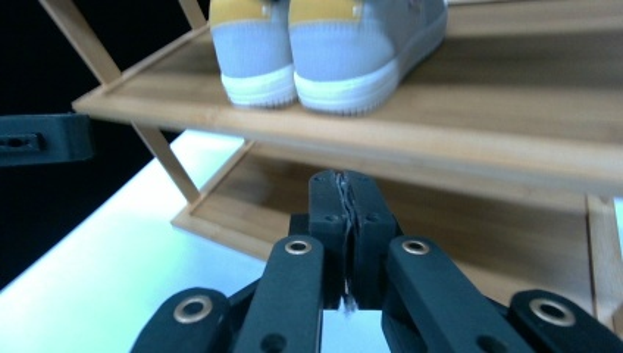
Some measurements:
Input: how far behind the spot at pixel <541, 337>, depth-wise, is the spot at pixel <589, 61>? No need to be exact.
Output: 0.12m.
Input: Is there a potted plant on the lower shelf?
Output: No, there is no potted plant on the lower shelf.
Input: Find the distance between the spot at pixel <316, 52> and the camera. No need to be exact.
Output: 0.17m.
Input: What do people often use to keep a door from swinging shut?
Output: A doorstop
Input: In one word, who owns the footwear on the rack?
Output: Unknown
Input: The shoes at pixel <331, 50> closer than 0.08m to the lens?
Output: No.
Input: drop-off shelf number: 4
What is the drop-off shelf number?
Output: Shelf 4
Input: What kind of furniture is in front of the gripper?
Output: It is a light wooden rack with an upper and a lower shelf.
